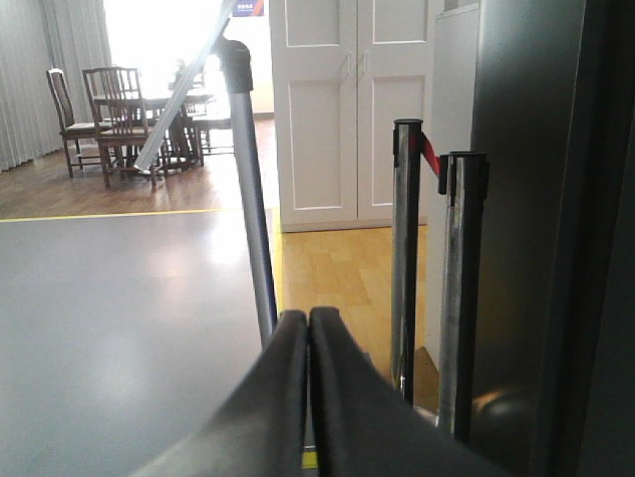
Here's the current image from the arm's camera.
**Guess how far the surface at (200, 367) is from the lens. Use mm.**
1746 mm.

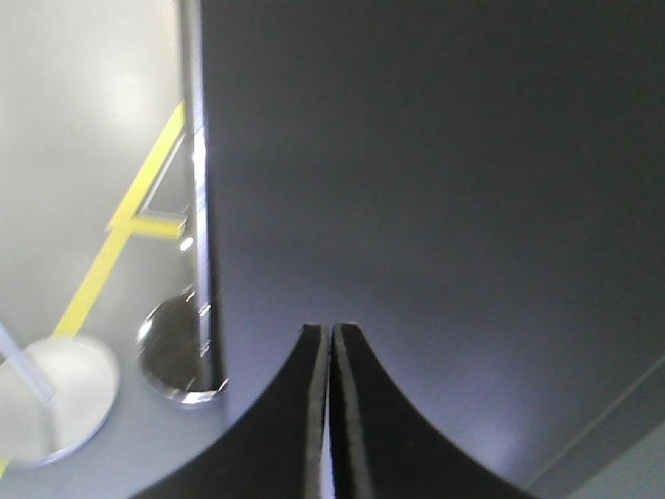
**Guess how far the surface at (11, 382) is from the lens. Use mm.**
1125 mm.

